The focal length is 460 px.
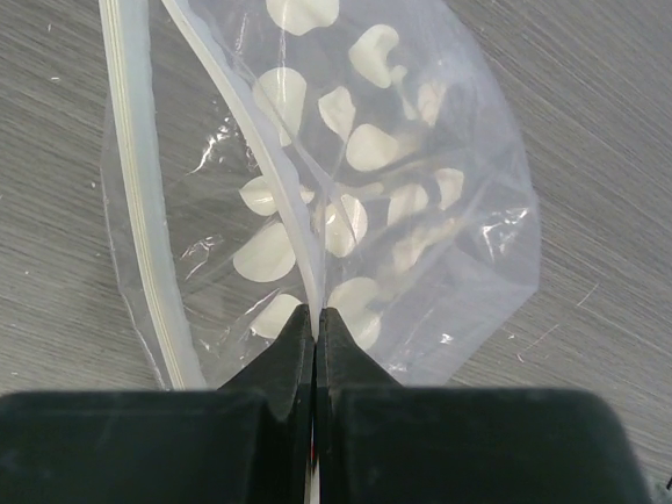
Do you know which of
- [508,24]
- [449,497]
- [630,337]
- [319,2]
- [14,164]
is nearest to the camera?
[449,497]

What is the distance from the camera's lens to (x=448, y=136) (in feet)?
1.020

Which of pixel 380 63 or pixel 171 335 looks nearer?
pixel 171 335

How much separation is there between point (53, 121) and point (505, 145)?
0.283 meters

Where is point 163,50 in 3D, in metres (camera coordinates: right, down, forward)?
(-0.092, -0.107, 0.240)

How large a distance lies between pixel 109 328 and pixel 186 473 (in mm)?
227

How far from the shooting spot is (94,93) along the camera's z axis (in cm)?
22.7

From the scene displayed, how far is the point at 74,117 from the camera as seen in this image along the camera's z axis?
22.3 centimetres

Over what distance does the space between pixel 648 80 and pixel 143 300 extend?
0.426 meters

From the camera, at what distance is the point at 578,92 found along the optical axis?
0.357 m

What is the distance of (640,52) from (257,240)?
358 mm

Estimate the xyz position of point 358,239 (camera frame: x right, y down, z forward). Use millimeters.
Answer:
(13, -7, 282)

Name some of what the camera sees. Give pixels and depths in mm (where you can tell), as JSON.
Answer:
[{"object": "clear zip-top bag", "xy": [387, 186]}, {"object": "zipper", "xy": [144, 209], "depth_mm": 238}]

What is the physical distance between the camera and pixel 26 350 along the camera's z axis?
0.214m

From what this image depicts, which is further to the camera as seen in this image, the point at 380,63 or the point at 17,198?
the point at 380,63

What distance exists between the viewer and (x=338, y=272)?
276 mm

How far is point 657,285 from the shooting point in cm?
39.3

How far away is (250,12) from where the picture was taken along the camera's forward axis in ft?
0.853
